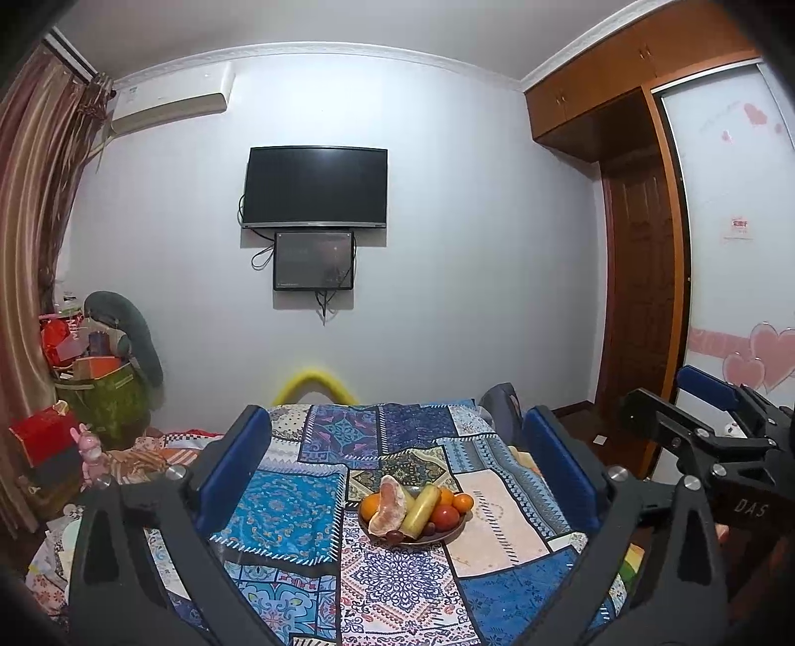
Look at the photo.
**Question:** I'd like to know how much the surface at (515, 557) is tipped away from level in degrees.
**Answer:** ~0 degrees

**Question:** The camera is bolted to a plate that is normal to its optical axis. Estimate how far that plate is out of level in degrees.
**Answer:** ~80 degrees

